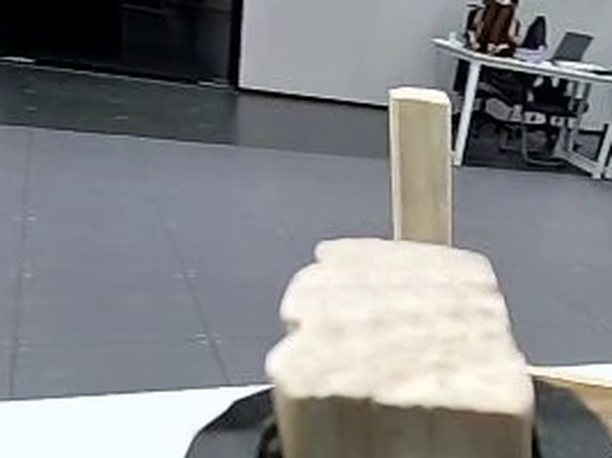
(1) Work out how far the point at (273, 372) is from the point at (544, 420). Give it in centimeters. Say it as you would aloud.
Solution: three centimetres
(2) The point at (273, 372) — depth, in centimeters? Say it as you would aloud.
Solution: seven centimetres
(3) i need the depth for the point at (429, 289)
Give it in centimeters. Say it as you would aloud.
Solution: eight centimetres
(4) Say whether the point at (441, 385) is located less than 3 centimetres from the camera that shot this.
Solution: no
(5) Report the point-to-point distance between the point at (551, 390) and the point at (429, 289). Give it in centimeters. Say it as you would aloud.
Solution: two centimetres
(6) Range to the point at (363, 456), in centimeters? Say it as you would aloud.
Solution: six centimetres
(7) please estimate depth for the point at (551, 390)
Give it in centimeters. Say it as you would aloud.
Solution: seven centimetres
